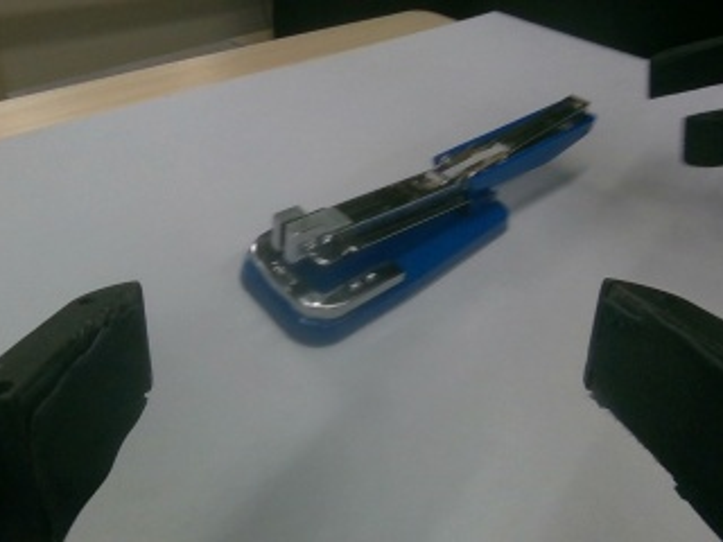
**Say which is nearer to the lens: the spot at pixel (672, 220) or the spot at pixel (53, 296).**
spot at pixel (53, 296)

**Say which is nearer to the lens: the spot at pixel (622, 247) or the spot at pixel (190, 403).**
spot at pixel (190, 403)

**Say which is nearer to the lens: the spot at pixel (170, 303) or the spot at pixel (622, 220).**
spot at pixel (170, 303)

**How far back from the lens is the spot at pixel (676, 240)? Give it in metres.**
0.271

